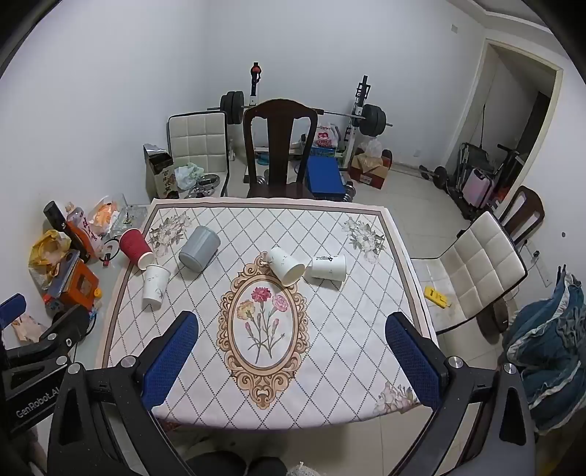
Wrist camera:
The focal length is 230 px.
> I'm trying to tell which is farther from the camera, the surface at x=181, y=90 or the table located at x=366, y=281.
That's the surface at x=181, y=90.
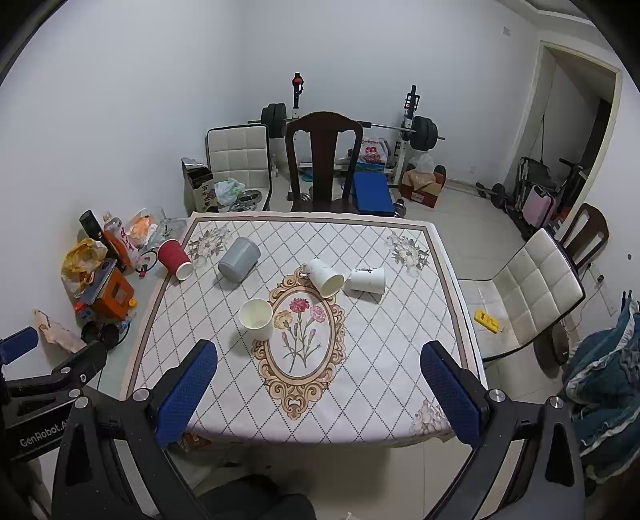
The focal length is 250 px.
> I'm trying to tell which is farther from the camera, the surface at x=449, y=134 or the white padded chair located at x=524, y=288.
That's the surface at x=449, y=134.
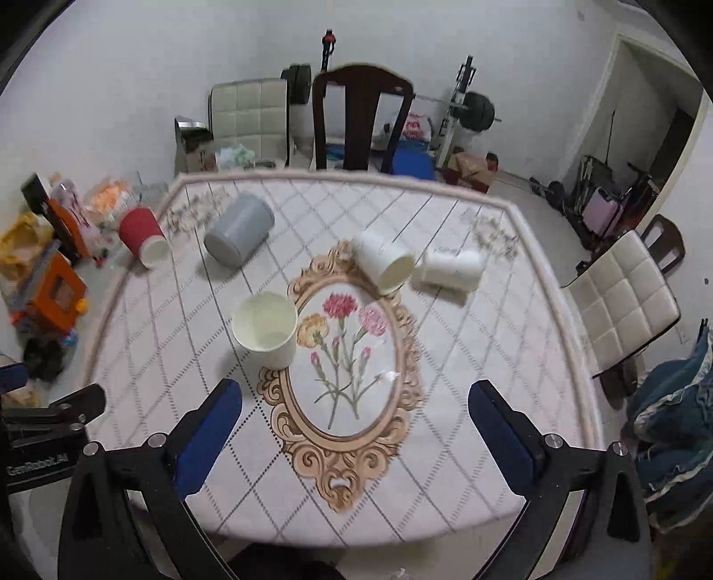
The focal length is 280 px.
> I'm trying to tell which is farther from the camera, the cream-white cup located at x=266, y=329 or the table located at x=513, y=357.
That's the table.
